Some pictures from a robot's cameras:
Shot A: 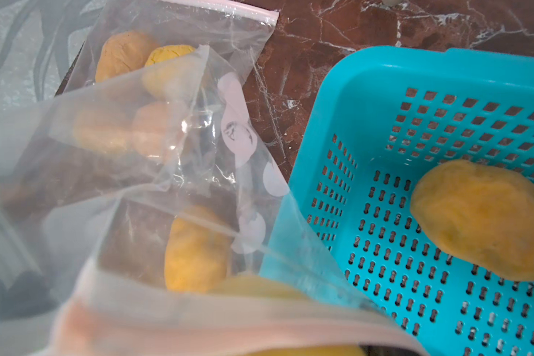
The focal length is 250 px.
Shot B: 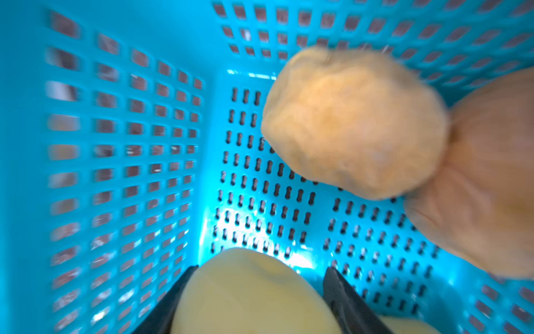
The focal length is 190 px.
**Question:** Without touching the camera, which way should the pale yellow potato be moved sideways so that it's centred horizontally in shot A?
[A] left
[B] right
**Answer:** [B] right

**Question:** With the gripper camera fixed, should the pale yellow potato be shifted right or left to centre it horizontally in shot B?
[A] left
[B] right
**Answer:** [A] left

